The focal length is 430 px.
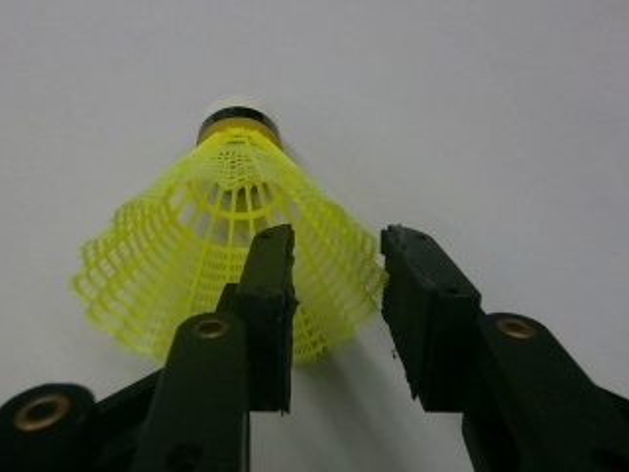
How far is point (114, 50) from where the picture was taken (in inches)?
6.71

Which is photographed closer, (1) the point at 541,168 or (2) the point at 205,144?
(2) the point at 205,144

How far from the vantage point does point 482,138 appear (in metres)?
0.165

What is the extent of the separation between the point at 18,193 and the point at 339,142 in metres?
0.109

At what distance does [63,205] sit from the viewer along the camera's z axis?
134mm

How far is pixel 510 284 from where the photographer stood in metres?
0.136

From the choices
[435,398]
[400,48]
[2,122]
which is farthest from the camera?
[400,48]

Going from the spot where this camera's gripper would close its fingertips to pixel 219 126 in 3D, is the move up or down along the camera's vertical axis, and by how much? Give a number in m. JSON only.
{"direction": "up", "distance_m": 0.034}

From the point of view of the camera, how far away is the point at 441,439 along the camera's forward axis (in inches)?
4.38

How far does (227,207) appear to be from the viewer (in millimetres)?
134

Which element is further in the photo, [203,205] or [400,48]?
[400,48]

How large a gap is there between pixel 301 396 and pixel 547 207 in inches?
4.24

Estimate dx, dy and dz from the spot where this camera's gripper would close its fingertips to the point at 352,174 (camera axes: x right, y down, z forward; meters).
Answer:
(0.007, -0.028, 0.038)

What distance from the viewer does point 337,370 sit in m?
0.117

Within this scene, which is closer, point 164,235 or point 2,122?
point 164,235

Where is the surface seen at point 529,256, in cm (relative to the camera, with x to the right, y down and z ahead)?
(7.1, 0.7, 14.2)

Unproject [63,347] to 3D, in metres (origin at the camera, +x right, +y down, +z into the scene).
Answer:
(-0.067, 0.030, 0.113)

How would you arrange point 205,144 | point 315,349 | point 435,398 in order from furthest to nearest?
point 315,349, point 205,144, point 435,398

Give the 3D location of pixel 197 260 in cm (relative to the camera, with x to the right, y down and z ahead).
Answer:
(-3.3, 0.7, 11.8)

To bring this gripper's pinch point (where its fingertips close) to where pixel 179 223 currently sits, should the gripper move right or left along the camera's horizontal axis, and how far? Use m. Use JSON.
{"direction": "left", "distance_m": 0.047}

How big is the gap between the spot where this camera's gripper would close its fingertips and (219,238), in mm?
39

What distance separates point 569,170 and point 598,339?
0.214 feet

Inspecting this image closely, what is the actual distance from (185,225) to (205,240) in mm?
11

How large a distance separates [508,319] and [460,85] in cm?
13.6

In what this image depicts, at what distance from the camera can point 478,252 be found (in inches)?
5.53

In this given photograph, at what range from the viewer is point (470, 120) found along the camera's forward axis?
0.170m

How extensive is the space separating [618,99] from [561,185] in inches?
2.45
